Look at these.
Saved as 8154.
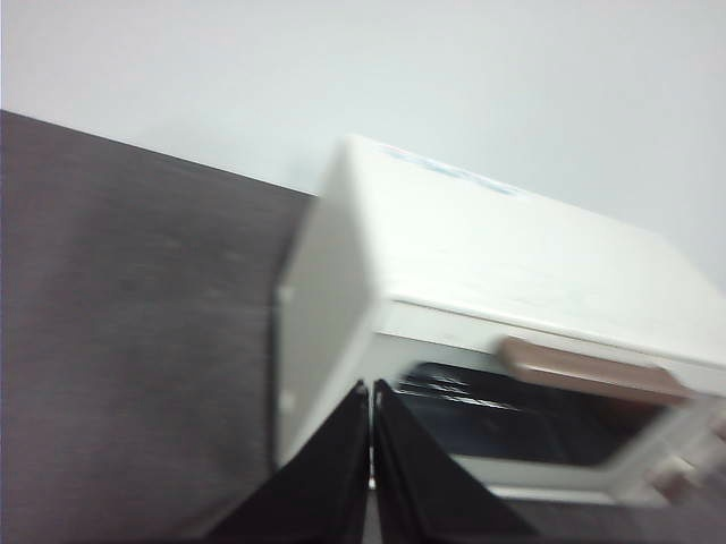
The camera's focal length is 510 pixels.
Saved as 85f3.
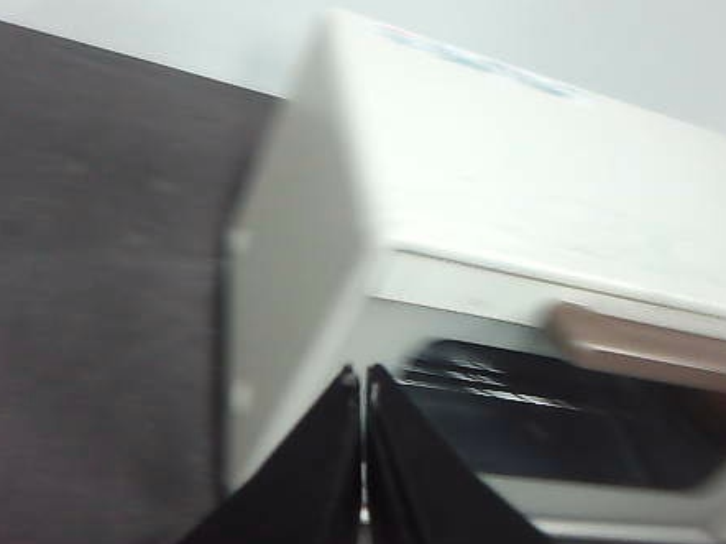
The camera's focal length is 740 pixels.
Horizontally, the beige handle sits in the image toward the right.
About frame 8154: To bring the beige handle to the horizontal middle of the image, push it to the left.
